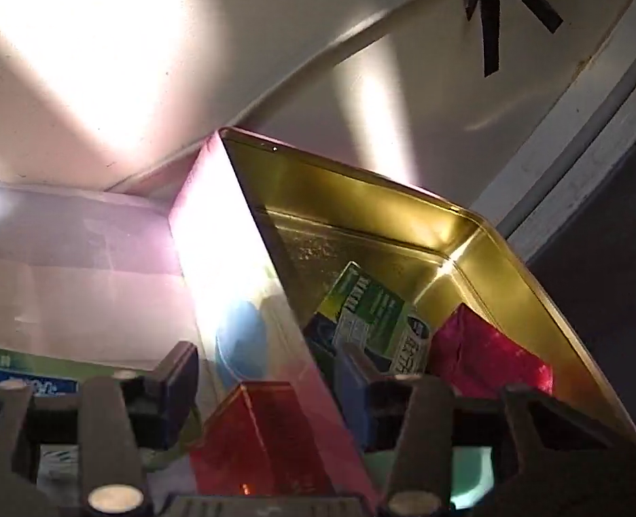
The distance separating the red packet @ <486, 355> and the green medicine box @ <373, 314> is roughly 3 inches.
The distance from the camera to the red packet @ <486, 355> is 13 inches.
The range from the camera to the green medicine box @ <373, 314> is 12 inches.
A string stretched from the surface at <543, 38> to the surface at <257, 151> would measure 12 inches.
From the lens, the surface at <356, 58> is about 13 inches away.
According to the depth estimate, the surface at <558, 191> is 22 inches from the camera.
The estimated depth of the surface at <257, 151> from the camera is 13 inches.
